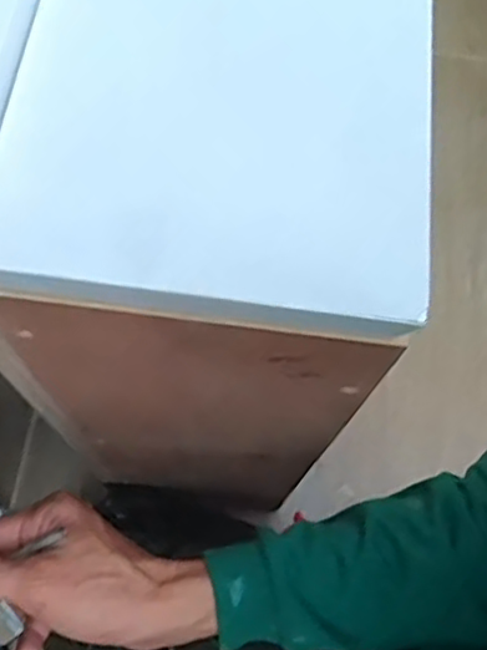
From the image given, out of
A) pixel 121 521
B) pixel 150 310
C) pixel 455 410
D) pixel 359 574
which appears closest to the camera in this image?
pixel 150 310

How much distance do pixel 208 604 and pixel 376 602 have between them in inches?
3.58

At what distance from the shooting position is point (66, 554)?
1.346 ft

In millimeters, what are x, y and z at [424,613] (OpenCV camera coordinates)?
(99, 155, 424)

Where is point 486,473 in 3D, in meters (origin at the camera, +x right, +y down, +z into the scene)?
(0.141, 0.085, 0.442)

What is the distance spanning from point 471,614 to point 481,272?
59.7 cm

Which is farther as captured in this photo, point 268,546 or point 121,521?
point 121,521

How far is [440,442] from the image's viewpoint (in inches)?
33.08

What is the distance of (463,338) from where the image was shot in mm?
904

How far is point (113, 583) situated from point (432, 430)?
0.519 meters

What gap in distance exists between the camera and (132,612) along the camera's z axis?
406mm

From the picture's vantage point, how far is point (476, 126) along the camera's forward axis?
1.020m

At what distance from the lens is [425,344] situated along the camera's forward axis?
885mm

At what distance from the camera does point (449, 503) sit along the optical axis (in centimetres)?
42.8

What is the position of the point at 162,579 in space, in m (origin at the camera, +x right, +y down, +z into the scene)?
(-0.043, 0.135, 0.416)

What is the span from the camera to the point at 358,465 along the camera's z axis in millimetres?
856

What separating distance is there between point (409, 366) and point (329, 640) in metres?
0.476

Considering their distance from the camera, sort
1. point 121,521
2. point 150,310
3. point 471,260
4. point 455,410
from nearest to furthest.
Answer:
point 150,310 → point 121,521 → point 455,410 → point 471,260

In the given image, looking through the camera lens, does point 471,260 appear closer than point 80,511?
No

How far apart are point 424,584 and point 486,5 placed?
3.848 ft

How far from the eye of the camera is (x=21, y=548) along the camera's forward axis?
1.371ft

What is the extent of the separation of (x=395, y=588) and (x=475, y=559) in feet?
0.147

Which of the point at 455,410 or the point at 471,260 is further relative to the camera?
the point at 471,260
